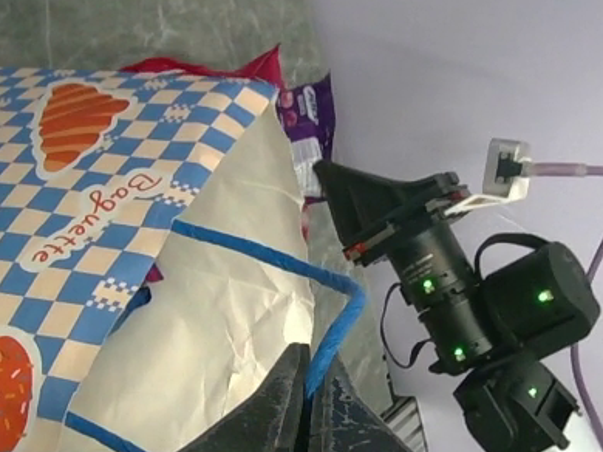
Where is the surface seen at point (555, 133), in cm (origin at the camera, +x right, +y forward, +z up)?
(29.9, 70.3, 10.8)

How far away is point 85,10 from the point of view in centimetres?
56.0

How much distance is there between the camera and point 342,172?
0.519m

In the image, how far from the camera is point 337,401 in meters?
0.101

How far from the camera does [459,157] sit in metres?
0.780

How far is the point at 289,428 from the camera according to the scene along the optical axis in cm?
9.1

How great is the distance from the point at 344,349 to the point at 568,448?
0.385 m

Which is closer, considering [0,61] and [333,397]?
[333,397]

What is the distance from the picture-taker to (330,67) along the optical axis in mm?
867

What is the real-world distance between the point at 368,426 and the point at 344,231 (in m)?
0.421

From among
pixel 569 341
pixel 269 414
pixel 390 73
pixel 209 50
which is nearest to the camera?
pixel 269 414

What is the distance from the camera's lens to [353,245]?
494mm

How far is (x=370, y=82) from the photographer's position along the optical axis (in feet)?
2.747

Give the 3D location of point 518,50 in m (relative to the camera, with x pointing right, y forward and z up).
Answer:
(0.254, 0.711, 0.204)

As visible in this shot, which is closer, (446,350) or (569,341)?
(569,341)

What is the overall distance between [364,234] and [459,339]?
0.113m

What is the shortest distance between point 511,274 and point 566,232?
1.092 ft
